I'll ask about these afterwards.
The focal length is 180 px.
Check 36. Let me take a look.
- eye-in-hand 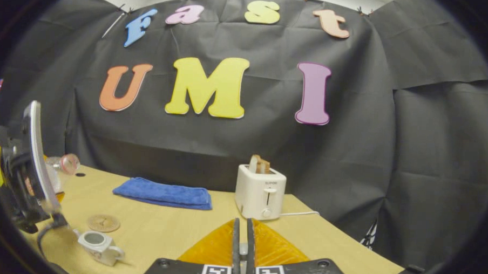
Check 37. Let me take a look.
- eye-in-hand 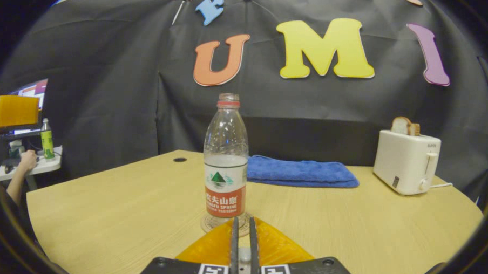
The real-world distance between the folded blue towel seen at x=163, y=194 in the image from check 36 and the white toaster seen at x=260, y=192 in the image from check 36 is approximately 356 mm.
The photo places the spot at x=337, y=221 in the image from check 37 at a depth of 250 mm.
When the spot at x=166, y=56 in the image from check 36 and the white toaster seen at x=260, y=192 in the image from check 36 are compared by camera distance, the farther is the spot at x=166, y=56 in the image from check 36.
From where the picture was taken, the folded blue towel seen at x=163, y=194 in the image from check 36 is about 566 mm away.
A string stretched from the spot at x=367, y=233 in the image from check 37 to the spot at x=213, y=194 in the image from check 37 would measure 260 mm.
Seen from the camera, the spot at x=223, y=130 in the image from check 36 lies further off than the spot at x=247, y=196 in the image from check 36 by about 237 mm.
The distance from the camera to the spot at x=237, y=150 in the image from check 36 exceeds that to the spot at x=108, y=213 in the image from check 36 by 352 mm.
